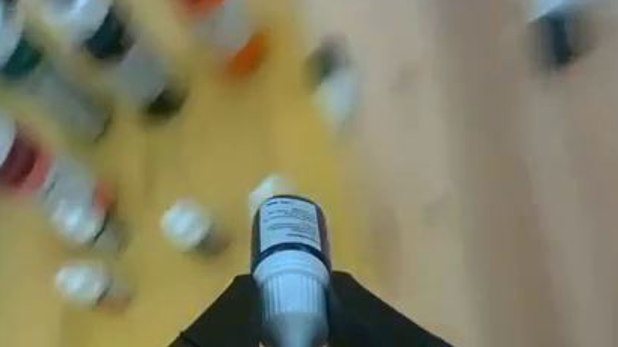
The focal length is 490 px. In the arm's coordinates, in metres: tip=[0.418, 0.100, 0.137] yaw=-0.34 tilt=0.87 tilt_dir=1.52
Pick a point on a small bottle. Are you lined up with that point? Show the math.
Small bottle: pixel (210, 6)
Where the gripper would land if it went straight down: (297, 299)
Offset right in the image ~ -0.050 m
Offset up in the image ~ 0.174 m
Image right, in the arm's axes = (cos(yaw), sin(yaw)) = (cos(-0.34), sin(-0.34)) = (0.943, -0.333)
Image up, in the arm's axes = (-sin(yaw), cos(yaw)) = (0.333, 0.943)
Move = offset right * image right + offset up * image up = -0.050 * (0.943, -0.333) + 0.174 * (0.333, 0.943) = (0.011, 0.181) m
Target = tip + move = (0.418, 0.100) + (0.011, 0.181) = (0.429, 0.281) m
Length of the move = sqrt(0.011**2 + 0.181**2) = 0.181 m
Lined up (within 0.02 m)? 0.181 >= 0.02, so no
